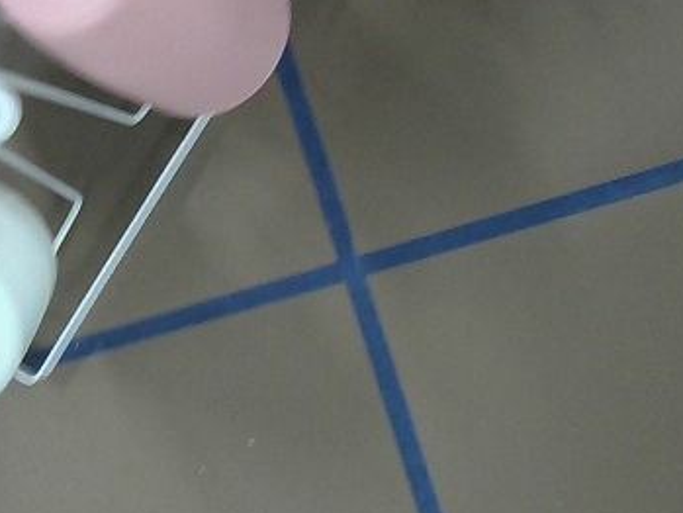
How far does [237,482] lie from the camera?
412 mm

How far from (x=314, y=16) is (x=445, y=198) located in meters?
0.102

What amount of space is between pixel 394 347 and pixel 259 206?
88 millimetres

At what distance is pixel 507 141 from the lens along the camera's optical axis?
410 millimetres

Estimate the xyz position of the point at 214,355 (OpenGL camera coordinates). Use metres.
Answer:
(-0.058, -0.045, -0.413)

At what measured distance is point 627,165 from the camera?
1.339 feet

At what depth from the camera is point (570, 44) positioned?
41.0 cm

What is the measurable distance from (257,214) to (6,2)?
172mm

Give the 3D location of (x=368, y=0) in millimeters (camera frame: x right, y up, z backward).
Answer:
(12, 116, -413)

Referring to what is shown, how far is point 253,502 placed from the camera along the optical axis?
412mm

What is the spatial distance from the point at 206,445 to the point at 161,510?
0.120ft

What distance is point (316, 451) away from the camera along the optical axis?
0.411m

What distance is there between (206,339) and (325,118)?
0.376 ft

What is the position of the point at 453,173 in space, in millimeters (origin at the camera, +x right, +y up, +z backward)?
(49, 37, -411)

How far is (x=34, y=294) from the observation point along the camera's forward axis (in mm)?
284

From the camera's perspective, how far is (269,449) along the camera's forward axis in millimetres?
412

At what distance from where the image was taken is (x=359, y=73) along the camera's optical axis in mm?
413

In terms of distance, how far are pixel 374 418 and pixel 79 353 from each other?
0.456 ft
